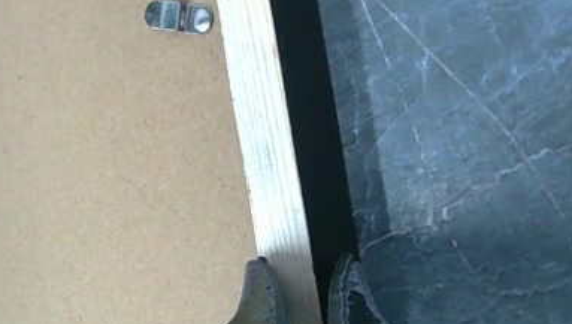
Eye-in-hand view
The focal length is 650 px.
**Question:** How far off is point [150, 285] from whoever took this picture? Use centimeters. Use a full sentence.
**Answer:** From the lens, point [150, 285] is about 18.9 cm away.

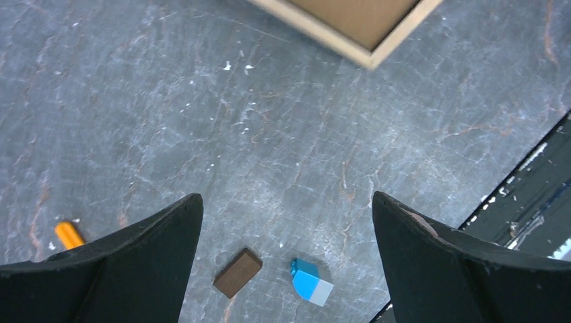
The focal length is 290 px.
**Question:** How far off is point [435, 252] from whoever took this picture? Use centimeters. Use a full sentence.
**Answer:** From the lens, point [435, 252] is about 8.3 cm away.

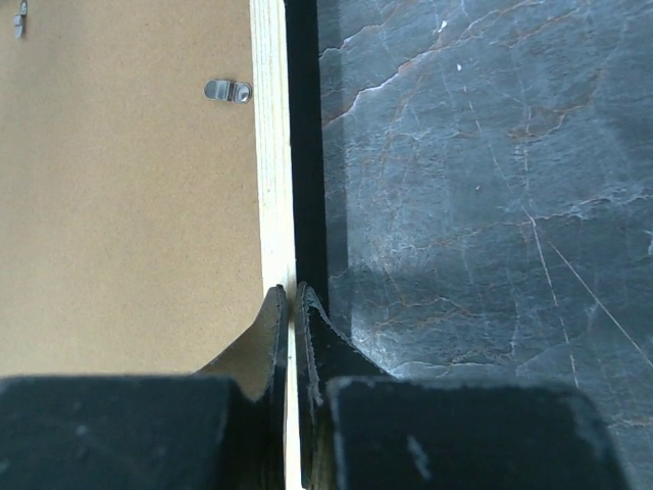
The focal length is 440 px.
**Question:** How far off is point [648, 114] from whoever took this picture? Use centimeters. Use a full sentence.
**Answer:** From the lens, point [648, 114] is about 11.5 cm away.

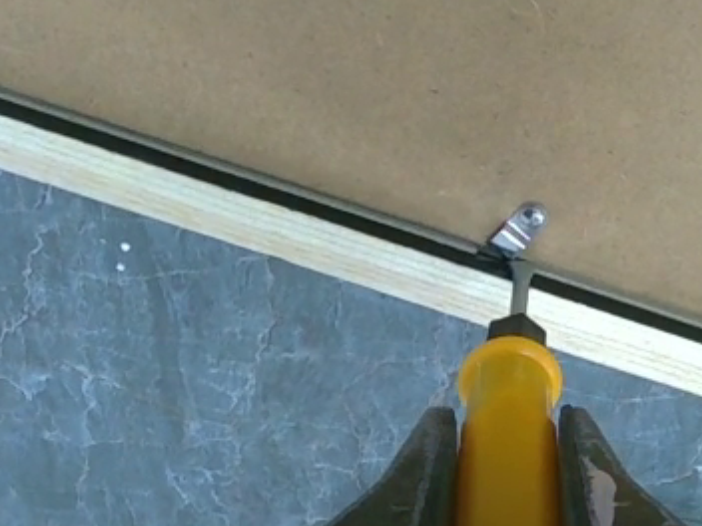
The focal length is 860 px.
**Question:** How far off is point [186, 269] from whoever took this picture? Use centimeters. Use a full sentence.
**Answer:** From the lens, point [186, 269] is about 25.9 cm away.

